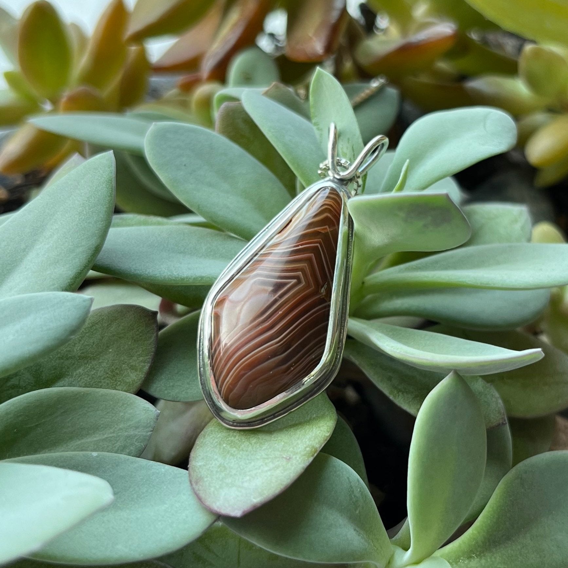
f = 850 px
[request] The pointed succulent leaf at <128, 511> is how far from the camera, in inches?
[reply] 4.6 in.
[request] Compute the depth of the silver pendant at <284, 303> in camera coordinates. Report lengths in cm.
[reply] 13.5 cm.
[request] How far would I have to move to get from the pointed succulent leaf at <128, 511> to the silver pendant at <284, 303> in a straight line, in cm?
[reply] 4.0 cm.
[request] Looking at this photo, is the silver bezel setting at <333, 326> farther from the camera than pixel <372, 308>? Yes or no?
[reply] No.
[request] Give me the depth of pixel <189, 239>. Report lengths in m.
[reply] 0.151 m.
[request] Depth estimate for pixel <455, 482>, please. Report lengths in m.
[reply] 0.124 m.
